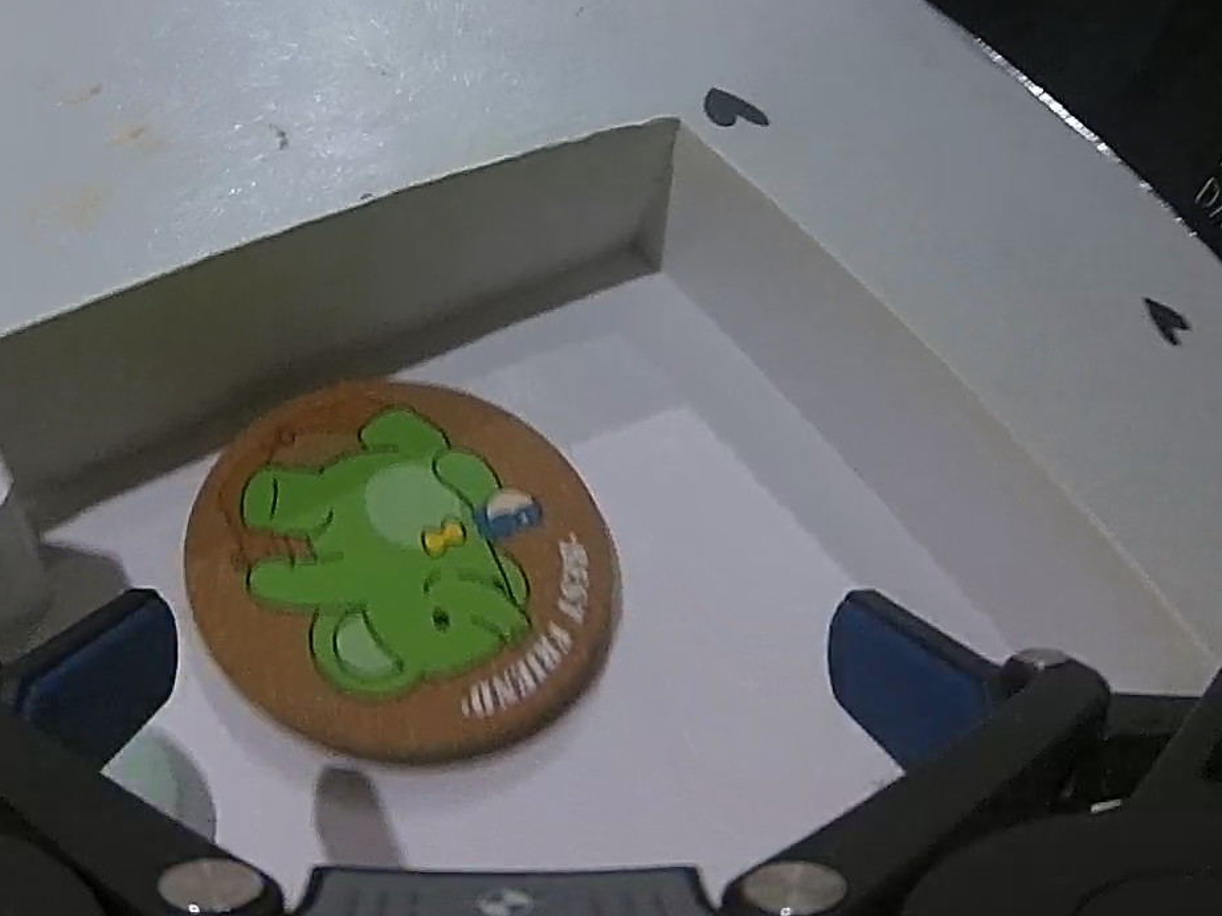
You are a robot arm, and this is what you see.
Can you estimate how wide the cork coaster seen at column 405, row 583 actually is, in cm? ~9.7 cm
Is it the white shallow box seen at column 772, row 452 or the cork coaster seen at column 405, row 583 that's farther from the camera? the white shallow box
